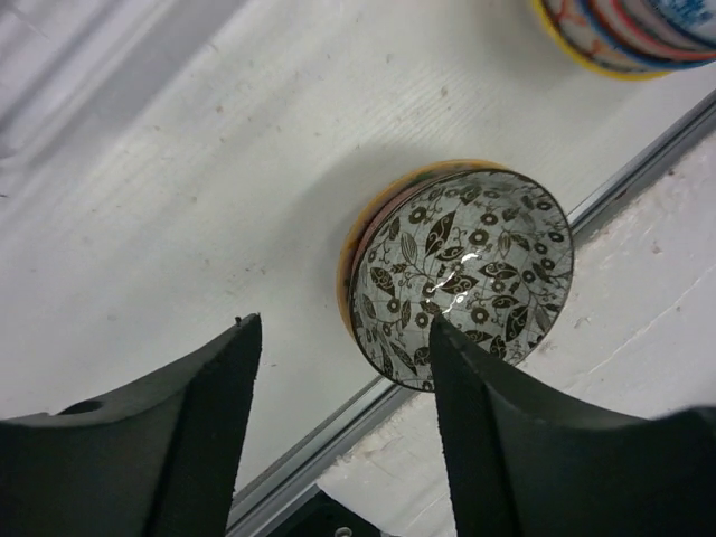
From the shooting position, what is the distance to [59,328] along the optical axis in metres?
0.245

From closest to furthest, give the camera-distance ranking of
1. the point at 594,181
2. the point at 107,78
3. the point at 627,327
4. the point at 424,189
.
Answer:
the point at 424,189, the point at 107,78, the point at 594,181, the point at 627,327

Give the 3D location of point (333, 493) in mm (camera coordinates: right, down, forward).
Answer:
(-22, 159, 311)

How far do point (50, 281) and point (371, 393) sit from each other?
0.202 m

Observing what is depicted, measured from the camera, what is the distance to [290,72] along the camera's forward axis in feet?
0.730

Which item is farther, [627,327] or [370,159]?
[627,327]

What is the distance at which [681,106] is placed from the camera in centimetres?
27.0

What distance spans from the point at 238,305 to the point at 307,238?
58 millimetres

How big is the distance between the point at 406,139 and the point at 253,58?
0.090 meters

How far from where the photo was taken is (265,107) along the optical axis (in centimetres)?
22.6

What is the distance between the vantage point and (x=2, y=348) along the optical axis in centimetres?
24.3

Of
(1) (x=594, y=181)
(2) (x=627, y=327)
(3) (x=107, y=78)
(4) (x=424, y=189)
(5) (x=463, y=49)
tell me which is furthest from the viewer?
(2) (x=627, y=327)

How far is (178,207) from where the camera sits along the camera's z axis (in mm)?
235

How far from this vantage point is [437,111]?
0.243m

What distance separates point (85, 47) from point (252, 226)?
0.113 m

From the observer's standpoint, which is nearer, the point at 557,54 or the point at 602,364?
the point at 557,54

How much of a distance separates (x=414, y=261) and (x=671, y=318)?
8.44 inches

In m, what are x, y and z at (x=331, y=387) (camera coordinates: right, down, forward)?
(-0.022, 0.077, 0.291)

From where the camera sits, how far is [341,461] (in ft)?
0.997

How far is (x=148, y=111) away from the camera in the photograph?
0.711 feet

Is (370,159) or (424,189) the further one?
(370,159)

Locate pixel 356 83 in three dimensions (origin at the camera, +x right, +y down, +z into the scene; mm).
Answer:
(-5, -100, 230)

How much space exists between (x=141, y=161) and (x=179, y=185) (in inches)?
0.84
